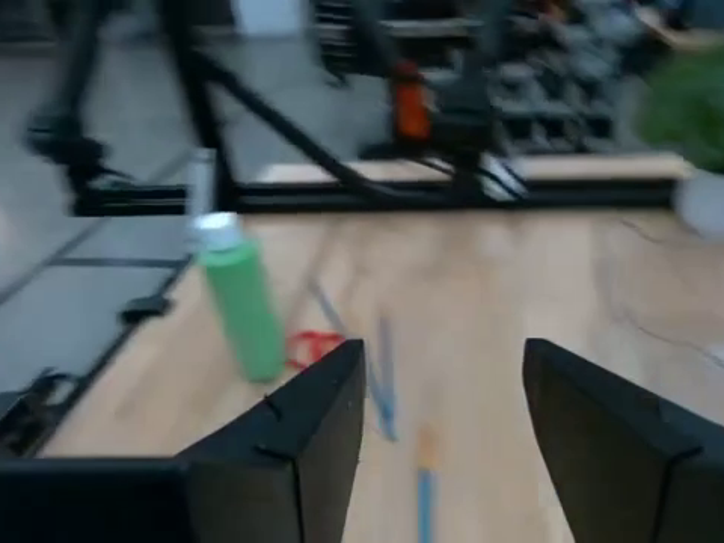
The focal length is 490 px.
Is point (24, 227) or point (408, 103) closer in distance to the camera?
point (408, 103)

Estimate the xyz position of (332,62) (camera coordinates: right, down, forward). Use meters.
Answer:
(-0.023, -0.170, 0.397)

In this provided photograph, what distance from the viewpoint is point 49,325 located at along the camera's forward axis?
2.074m

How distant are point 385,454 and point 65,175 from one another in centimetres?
69.3

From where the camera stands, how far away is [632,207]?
2.128ft

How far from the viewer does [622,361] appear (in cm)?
43.1

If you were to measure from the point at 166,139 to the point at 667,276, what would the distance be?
11.378ft

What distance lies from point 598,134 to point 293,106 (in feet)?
7.297

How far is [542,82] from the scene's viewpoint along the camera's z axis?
81.38 inches

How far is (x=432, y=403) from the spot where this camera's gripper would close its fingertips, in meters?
0.331

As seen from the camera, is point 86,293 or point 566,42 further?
point 86,293

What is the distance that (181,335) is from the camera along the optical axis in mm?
545

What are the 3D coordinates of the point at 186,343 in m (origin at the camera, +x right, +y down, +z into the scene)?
(-0.187, 0.077, 0.534)

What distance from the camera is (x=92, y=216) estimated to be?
0.838 m

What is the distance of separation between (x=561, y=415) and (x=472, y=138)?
586 mm

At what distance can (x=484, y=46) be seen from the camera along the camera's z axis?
1.117ft

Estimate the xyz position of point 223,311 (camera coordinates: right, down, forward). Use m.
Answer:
(-0.117, 0.034, 0.426)

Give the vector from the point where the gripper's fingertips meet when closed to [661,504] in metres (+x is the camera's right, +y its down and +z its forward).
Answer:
(0.018, 0.010, -0.052)

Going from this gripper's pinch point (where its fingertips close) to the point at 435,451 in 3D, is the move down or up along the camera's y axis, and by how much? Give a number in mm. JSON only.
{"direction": "down", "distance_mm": 124}

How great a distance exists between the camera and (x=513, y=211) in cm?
67.9

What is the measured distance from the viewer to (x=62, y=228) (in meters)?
2.828

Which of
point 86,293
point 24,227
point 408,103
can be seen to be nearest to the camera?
point 86,293

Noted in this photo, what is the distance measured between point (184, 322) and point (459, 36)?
412 millimetres

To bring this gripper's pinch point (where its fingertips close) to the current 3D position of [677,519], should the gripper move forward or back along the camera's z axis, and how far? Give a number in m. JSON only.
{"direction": "back", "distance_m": 0.054}

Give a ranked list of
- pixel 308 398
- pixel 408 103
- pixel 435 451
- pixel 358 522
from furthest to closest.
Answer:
pixel 408 103 > pixel 435 451 > pixel 358 522 > pixel 308 398

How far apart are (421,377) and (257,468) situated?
1.356 ft

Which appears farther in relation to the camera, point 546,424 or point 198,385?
point 198,385
